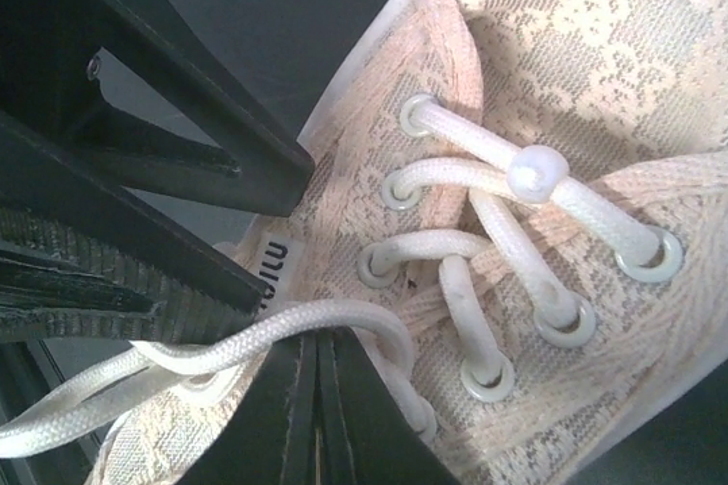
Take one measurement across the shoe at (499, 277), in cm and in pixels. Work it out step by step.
Physical size ≈ 8.3 cm
Endpoints: (315, 110), (651, 415)
Size in pixels = √((651 − 315)² + (415 − 110)²) = 454 px
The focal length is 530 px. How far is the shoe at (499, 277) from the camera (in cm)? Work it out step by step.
Depth = focal length × physical size ÷ size in pixels = 530 × 8.3 ÷ 454 = 9.7 cm
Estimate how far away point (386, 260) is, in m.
0.10
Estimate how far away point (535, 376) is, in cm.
8.1
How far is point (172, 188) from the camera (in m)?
0.12
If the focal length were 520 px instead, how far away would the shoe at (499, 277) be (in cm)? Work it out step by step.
Depth = focal length × physical size ÷ size in pixels = 520 × 8.3 ÷ 454 = 9.5 cm
